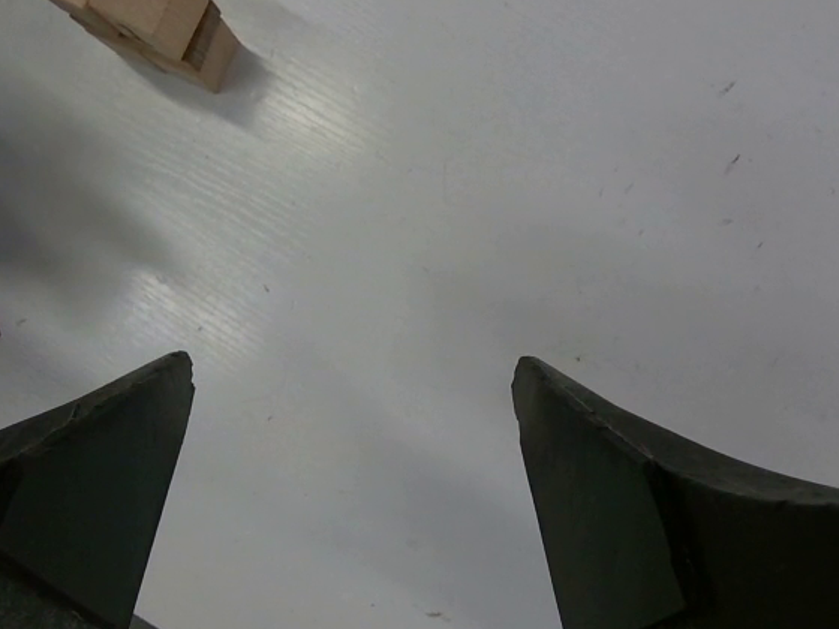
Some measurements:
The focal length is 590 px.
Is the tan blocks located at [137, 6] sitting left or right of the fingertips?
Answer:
Left for the tan blocks located at [137, 6].
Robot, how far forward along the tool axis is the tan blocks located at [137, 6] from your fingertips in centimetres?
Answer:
About 15.1 centimetres, forward only.
